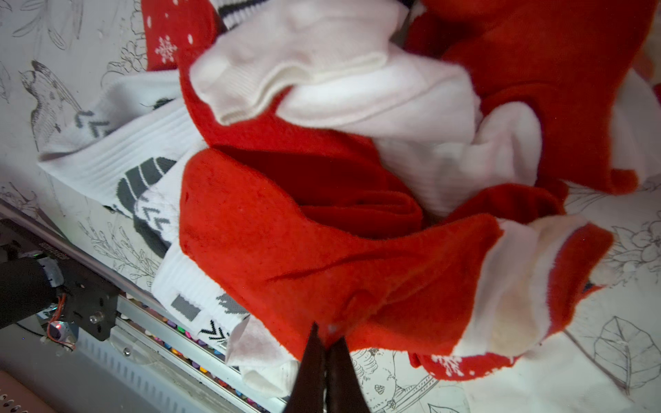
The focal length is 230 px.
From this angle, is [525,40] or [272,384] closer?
[525,40]

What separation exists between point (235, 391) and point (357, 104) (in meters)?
0.293

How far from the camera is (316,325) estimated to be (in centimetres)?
8.3

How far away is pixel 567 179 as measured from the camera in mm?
109

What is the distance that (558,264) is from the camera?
0.097 meters

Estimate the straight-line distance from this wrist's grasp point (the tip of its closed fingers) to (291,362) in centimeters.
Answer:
12.7

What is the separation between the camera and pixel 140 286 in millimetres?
257

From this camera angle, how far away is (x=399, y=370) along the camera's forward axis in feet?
0.614

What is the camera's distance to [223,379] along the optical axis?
0.243 metres

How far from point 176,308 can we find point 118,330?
15.0 centimetres

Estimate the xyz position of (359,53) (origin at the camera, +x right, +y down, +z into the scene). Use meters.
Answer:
(0.011, -0.044, 0.074)

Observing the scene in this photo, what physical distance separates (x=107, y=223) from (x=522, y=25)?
1.209 ft

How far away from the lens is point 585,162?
0.334 feet

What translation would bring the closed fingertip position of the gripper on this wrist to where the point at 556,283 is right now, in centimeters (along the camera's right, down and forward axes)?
(9.7, -1.9, 0.2)

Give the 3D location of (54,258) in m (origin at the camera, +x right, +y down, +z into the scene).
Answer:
(-0.317, 0.062, 0.273)

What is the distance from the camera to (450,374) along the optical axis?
0.471ft

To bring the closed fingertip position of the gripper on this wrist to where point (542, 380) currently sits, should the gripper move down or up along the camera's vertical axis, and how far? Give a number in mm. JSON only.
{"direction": "down", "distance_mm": 60}

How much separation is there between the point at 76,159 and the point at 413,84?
0.679 ft

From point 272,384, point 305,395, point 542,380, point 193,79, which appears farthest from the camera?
point 272,384

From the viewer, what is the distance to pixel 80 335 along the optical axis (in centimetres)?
29.3

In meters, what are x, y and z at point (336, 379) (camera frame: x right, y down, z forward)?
(0.003, 0.046, 0.065)

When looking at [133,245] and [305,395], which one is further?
[133,245]

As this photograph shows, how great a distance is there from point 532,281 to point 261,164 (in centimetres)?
13.2

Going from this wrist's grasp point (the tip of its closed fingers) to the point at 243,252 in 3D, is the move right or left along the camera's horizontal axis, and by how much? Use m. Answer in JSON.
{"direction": "left", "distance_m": 0.038}

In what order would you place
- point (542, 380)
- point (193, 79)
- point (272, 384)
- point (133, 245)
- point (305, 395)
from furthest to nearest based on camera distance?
point (133, 245) → point (272, 384) → point (542, 380) → point (193, 79) → point (305, 395)

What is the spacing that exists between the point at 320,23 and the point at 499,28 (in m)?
0.082

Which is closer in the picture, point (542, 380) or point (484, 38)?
point (484, 38)
